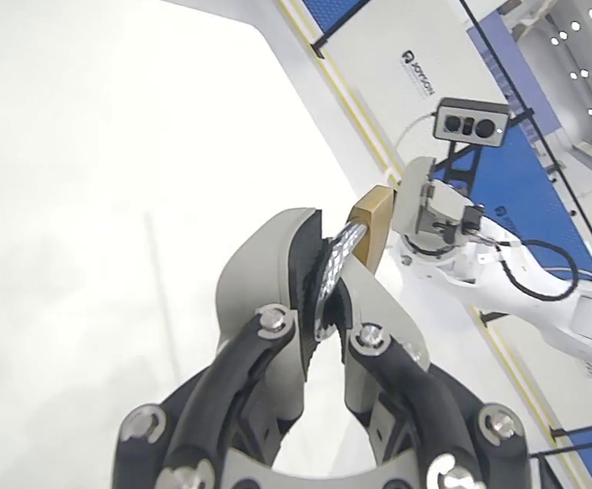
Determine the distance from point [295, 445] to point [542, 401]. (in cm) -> 436.7
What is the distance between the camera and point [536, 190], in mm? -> 2714
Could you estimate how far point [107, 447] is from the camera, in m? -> 0.250
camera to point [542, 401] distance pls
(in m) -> 3.565
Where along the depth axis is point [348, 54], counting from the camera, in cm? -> 305.4
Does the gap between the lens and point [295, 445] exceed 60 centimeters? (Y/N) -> N
